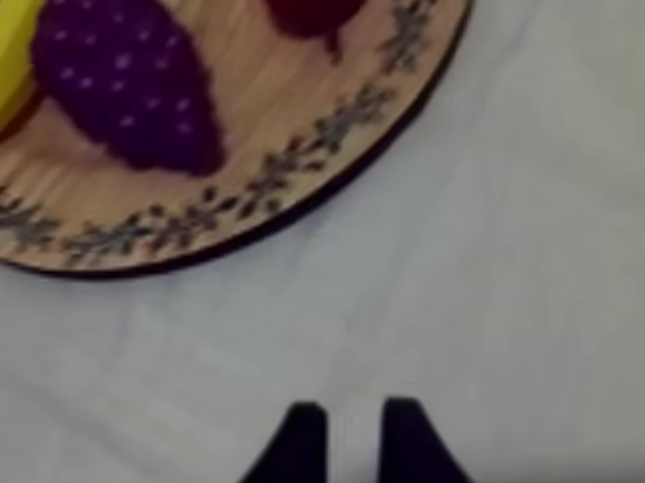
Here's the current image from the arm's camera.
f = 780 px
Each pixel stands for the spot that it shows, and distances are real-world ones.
The distance separating the point at (124, 96) and the point at (36, 438) is roughly 0.14 m.
Along the camera's viewing axis, the point at (340, 264) is 0.29 m out.
In camera coordinates, the point at (252, 170) has a depth of 0.30 m.
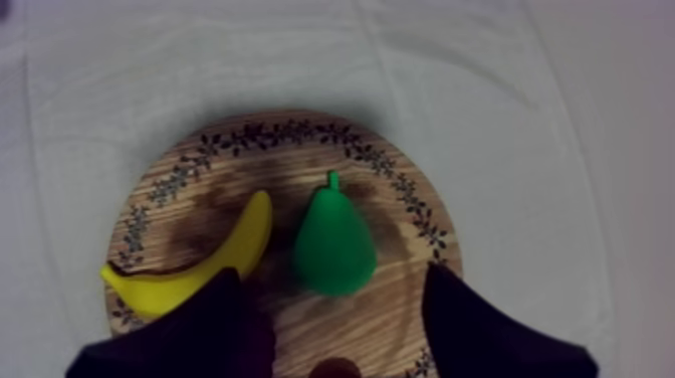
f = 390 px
The distance separating the point at (429, 111) and the point at (183, 189) is roughly 0.23 m.
Along the camera's viewing axis, the point at (557, 135) is 0.39 m out.
In camera coordinates, the point at (297, 303) has a depth of 0.31 m.
